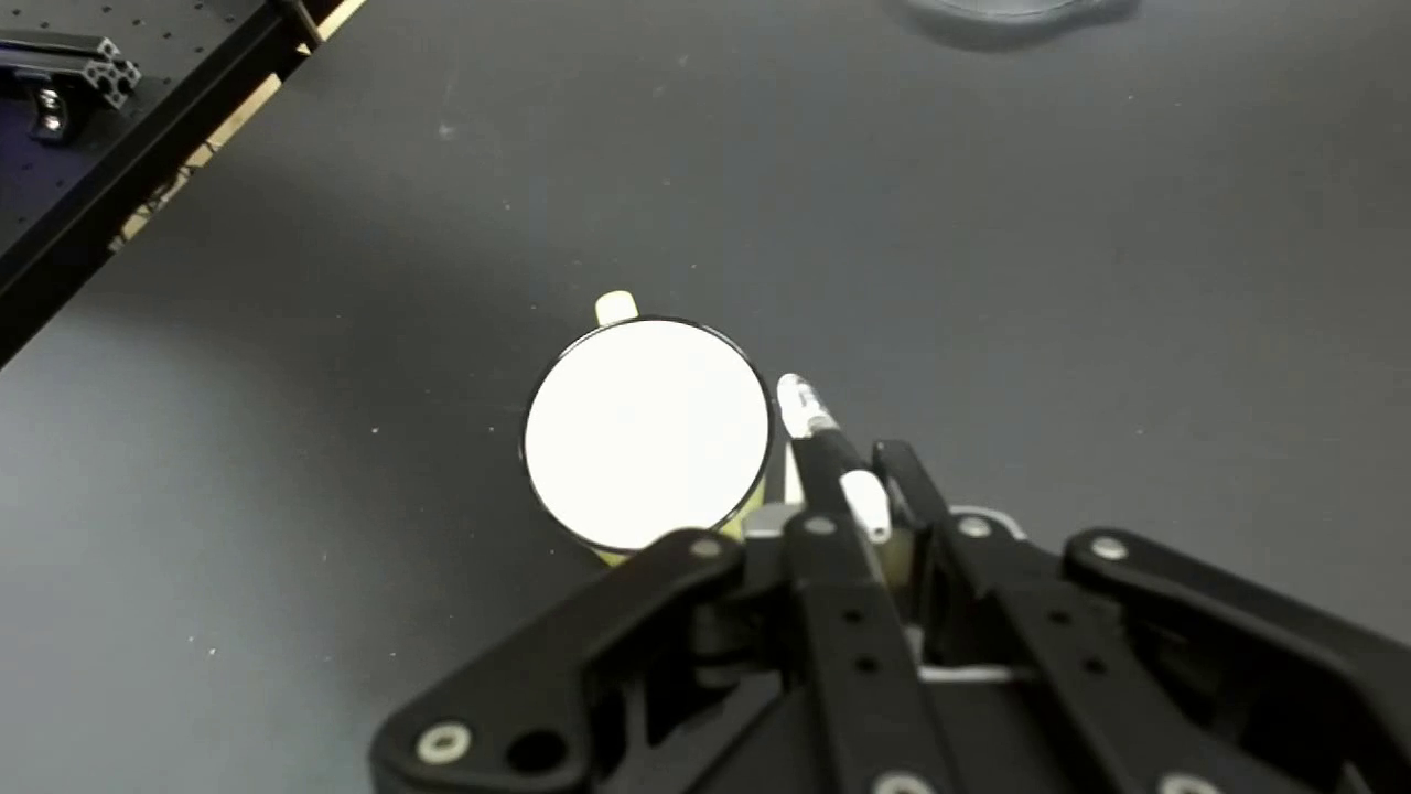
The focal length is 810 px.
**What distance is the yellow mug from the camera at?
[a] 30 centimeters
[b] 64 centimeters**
a

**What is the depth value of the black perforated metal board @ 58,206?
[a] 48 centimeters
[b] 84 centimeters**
a

